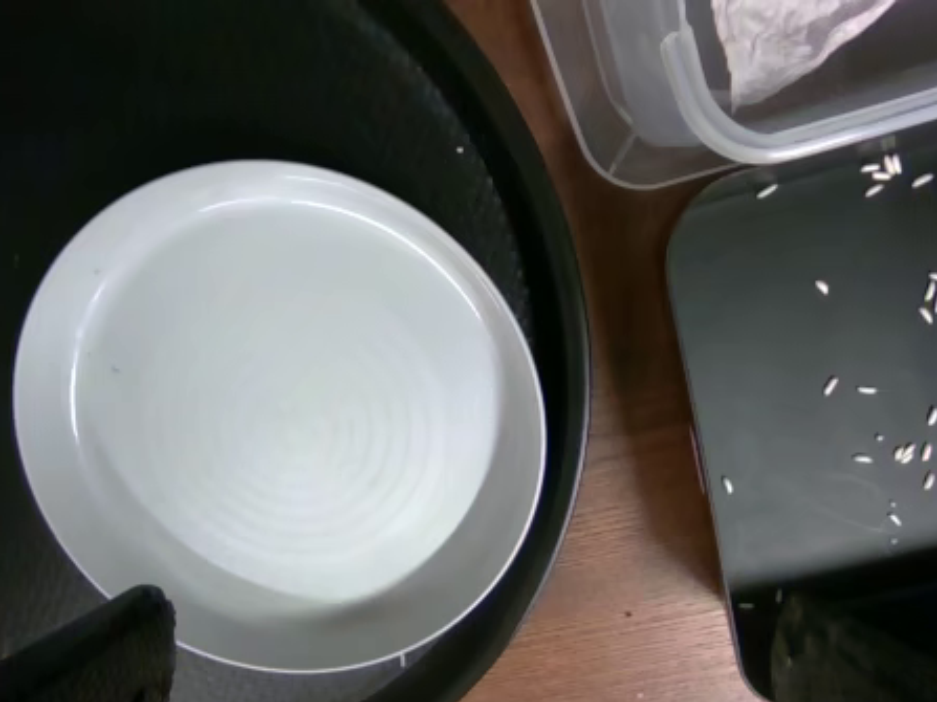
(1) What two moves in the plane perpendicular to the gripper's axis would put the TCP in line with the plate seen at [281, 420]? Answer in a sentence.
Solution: The gripper should go 7.1 centimeters to the left and 5.0 centimeters down.
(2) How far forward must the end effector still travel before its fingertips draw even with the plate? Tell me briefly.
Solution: Roughly 15.2 centimeters.
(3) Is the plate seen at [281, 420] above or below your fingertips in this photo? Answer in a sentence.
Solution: The plate seen at [281, 420] appears above the fingertips in the photo.
